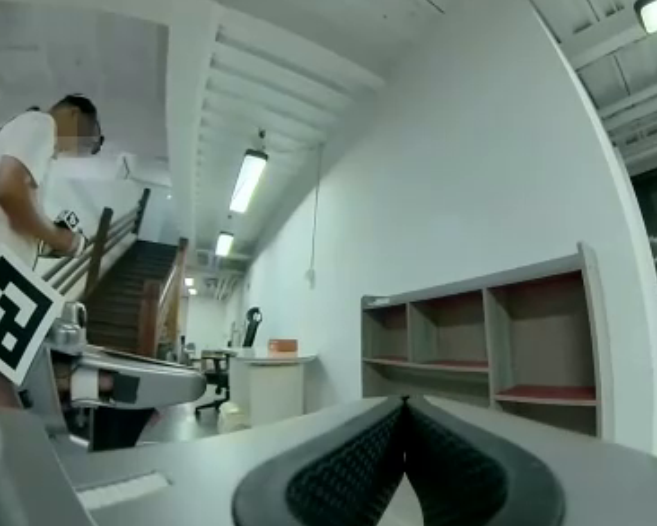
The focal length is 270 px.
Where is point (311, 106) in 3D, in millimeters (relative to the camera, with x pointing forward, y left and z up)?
(2103, 191, 1276)

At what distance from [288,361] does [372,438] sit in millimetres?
1360

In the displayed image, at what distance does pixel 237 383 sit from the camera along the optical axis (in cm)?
166.2

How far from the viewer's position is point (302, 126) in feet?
7.63

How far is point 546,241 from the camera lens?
0.55 metres

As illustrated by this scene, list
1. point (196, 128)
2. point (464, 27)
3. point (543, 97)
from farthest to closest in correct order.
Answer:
point (196, 128) > point (464, 27) > point (543, 97)

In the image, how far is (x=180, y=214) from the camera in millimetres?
3646

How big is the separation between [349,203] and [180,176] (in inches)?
84.72

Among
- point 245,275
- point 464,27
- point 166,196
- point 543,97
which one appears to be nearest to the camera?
point 543,97

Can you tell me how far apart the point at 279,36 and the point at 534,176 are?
1.57 m

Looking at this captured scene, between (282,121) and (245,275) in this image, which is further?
(245,275)

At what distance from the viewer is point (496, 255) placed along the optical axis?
70.1cm

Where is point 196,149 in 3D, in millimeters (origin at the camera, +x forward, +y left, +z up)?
(2539, 1314, 1065)

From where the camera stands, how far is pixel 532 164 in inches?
24.09

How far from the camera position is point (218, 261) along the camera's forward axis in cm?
490.7

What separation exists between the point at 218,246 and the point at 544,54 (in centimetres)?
460.5

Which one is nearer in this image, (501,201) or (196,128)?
(501,201)

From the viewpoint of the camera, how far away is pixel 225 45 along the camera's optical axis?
5.240 feet

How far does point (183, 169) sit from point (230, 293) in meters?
2.91

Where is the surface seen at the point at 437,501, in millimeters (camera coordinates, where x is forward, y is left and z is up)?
(75, -34, -90)

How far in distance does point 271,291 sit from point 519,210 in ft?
9.34

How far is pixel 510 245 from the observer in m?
0.66

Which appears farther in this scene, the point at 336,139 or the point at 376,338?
the point at 336,139
